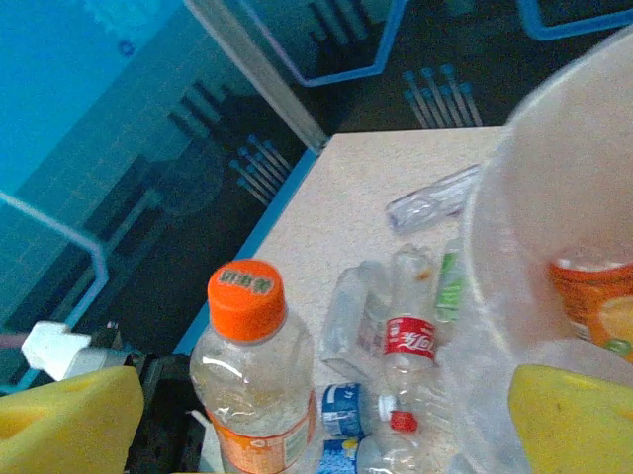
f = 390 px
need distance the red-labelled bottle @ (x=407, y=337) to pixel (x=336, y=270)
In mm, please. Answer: 239mm or so.
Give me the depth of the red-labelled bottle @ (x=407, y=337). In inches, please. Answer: The depth is 18.3in.
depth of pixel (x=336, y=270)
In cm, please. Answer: Pixel (x=336, y=270) sits about 68.1cm away.
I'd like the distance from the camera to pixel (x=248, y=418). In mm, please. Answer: Roughly 166mm from the viewpoint.
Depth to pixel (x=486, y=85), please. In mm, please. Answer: It's 596mm away.
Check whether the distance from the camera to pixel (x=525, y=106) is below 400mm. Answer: yes
